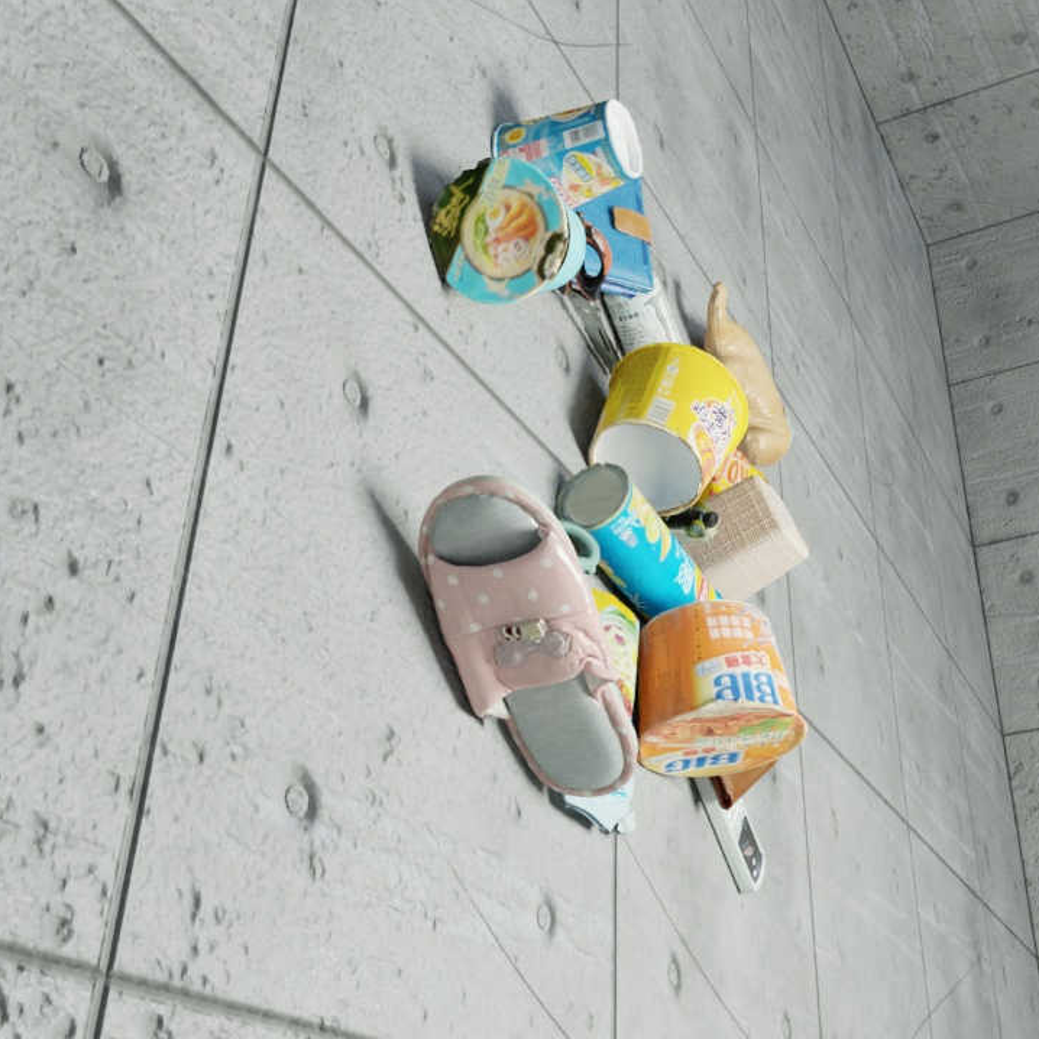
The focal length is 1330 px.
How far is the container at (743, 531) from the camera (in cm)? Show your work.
Edges: (698, 568), (787, 508)
Real size ≈ 10.8 cm
Apparent size = √((787 − 698)² + (568 − 508)²) = 107 px
Depth = focal length × real size ÷ apparent size = 1330 × 10.8 ÷ 107 = 134.2 cm
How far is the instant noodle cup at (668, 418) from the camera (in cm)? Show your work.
Edges: (720, 362), (633, 483)
Real size ≈ 13.7 cm
Apparent size = √((720 − 633)² + (483 − 362)²) = 149 px
Depth = focal length × real size ÷ apparent size = 1330 × 13.7 ÷ 149 = 122.3 cm
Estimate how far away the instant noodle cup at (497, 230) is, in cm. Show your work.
Edges: (428, 229), (585, 229)
Real size ≈ 12.5 cm
Apparent size = 585 − 428 = 157 px
Depth = focal length × real size ÷ apparent size = 1330 × 12.5 ÷ 157 = 105.9 cm
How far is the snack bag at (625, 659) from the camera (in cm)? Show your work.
Edges: (603, 585), (596, 828)
Real size ≈ 19.6 cm
Apparent size = √((603 − 596)² + (828 − 585)²) = 243 px
Depth = focal length × real size ÷ apparent size = 1330 × 19.6 ÷ 243 = 107.3 cm
